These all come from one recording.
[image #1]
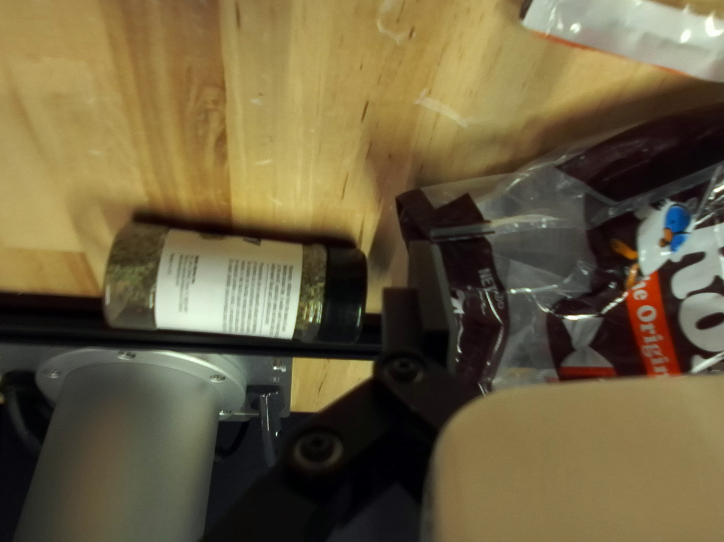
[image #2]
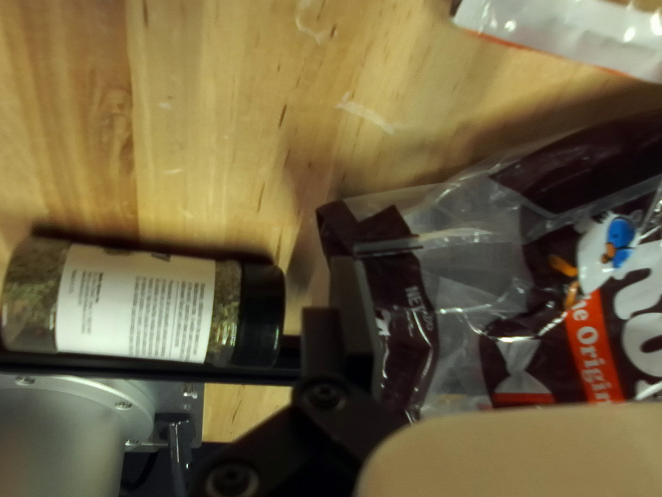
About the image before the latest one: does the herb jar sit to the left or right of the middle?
left
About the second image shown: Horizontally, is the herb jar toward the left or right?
left
